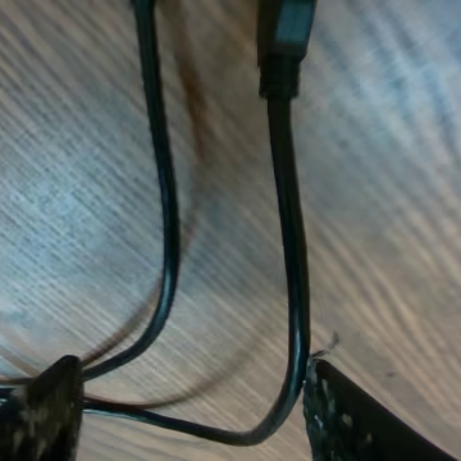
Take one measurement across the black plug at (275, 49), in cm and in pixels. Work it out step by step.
Real span ≈ 1.2 cm
Endpoints: (259, 49), (306, 49)
Span in pixels = 306 - 259 = 47 px
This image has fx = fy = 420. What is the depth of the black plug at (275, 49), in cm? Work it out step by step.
Depth = focal length × real span / span in pixels = 420 × 1.2 / 47 = 10.7 cm
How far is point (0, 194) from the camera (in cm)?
13.9
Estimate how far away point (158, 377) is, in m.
0.173
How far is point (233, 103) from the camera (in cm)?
11.6
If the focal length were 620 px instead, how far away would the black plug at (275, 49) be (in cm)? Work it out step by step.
Depth = focal length × real span / span in pixels = 620 × 1.2 / 47 = 15.8 cm
